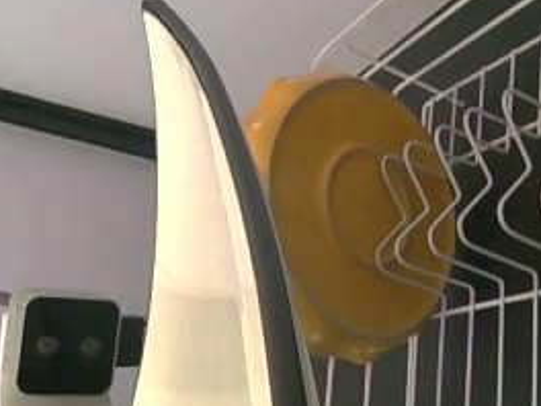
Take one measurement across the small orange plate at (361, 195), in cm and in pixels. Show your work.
Actual size ≈ 17.9 cm
Edge pixels: (325, 73), (400, 342)
Apparent size = √((400 - 325)² + (342 - 73)²) = 279 px
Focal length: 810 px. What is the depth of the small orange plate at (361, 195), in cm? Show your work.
Depth = focal length · actual size / apparent size = 810 · 17.9 / 279 = 52.0 cm
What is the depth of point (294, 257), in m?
0.475
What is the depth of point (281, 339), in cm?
9.6
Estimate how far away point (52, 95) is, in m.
0.917
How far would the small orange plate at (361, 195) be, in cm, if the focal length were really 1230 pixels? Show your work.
Depth = focal length · actual size / apparent size = 1230 · 17.9 / 279 = 78.9 cm
